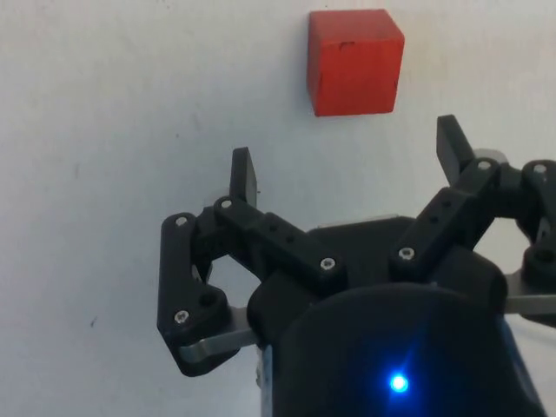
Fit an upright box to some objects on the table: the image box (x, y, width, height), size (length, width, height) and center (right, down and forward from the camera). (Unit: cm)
red cube: [307, 10, 98, 106]; [5.3, 5.2, 5.0]; [4.6, -9.6, 34.7] cm

